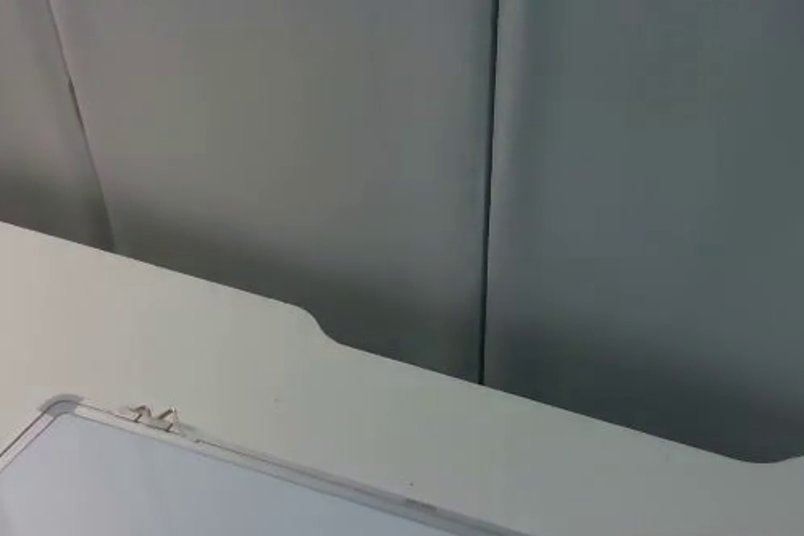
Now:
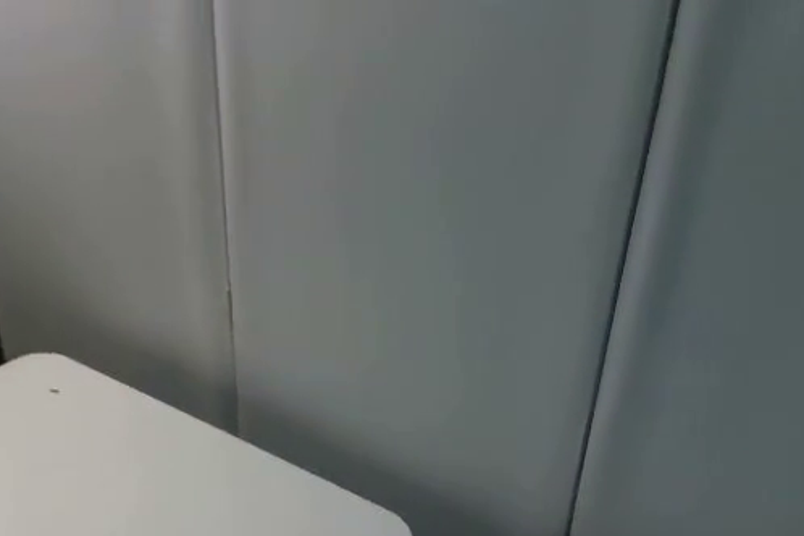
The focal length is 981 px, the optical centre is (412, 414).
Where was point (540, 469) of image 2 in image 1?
[443, 226]
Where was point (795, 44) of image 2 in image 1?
out of view
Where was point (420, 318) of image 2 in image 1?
[283, 70]
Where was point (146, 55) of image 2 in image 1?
out of view
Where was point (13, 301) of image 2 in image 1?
out of view
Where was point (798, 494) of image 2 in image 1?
[720, 195]
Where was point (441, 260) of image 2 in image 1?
out of view
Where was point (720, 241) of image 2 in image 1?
out of view
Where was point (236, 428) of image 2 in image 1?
[114, 248]
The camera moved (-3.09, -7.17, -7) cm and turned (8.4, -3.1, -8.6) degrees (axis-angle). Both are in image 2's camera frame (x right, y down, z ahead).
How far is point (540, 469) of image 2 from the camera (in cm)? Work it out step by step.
Same point in image 1: (443, 226)
Lens distortion: small
Without the rotation = (443, 226) rotated by (-8.4, 3.1, 8.6) degrees = (512, 382)
Parallax in y = 382 - 469 = -87 px
Pixels from centre = 382 - 414 = -32 px
Depth = (focal length * move down - pixels from centre * move ahead) / parallax = (981 * (-7.17) - (-32) * (-7)) / (-87) = (-7033.77 - 224) / (-87) = -7257.77 / (-87) = 83.4 cm
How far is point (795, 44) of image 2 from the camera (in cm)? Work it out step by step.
Same point in image 1: out of view, so can't triangulate
Depth ≈ 56.7 cm
